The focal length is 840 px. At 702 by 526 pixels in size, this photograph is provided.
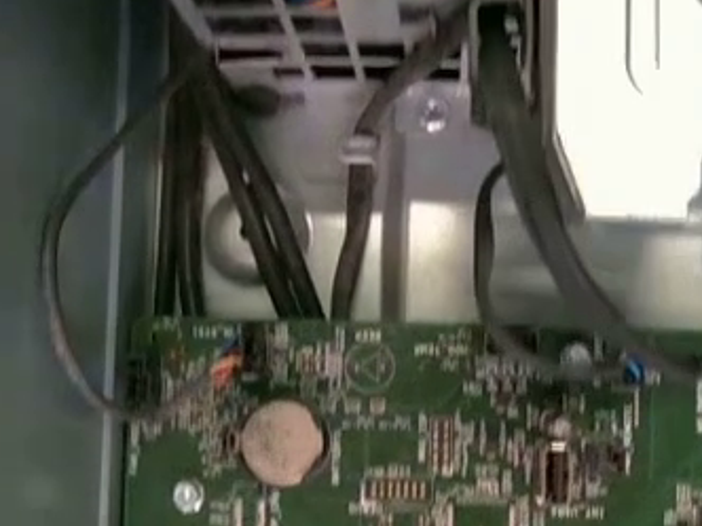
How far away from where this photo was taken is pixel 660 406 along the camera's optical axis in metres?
0.197

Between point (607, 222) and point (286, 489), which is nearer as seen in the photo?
point (607, 222)

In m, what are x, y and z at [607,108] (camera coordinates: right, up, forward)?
(0.039, 0.023, 0.127)

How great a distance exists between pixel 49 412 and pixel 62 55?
0.245 feet

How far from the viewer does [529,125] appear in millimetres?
137

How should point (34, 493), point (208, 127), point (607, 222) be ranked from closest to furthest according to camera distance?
point (607, 222)
point (34, 493)
point (208, 127)

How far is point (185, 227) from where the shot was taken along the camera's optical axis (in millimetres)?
231

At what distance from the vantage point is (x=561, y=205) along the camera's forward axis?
135 mm

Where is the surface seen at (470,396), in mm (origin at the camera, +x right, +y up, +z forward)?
(29, -33, 202)

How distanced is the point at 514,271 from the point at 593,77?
9.5 centimetres

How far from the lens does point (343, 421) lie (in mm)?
205

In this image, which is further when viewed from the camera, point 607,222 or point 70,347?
point 70,347

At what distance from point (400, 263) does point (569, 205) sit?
0.311 feet

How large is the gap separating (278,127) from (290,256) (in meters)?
0.037

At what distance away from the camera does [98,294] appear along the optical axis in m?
0.200

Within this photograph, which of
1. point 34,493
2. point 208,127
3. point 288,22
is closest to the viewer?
point 34,493

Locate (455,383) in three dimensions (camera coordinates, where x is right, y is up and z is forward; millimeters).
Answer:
(26, -30, 203)

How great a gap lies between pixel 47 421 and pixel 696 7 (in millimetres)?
143

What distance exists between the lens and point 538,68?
14.1cm

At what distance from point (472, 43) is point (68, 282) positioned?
9.8cm

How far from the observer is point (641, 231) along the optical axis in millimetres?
130

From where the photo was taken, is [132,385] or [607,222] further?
[132,385]

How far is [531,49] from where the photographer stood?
5.69 inches
